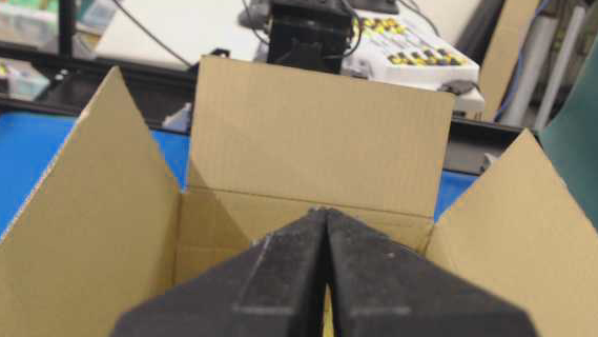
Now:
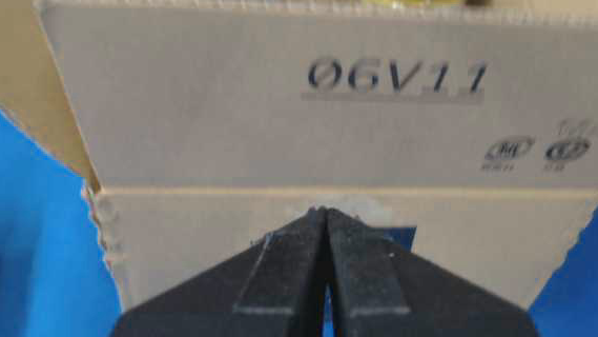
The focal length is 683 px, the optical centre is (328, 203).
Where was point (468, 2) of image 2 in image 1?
hidden
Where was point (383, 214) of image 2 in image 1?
out of view
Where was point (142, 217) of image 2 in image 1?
out of view
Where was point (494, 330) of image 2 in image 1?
on the gripper
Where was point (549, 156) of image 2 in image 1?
out of view
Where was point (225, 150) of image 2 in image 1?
out of view
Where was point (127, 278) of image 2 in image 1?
out of view
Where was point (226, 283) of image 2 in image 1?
on the gripper
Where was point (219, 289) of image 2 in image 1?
on the gripper
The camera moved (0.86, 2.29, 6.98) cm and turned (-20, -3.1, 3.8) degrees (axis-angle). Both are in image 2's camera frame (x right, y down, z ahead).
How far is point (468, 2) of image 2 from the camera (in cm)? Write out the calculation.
Match in image 1: hidden, so can't triangulate
Depth by eye ≈ 44.7 cm
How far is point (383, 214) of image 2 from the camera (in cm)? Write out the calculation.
Match in image 1: out of view, so can't triangulate
Depth by eye ≈ 23.9 cm
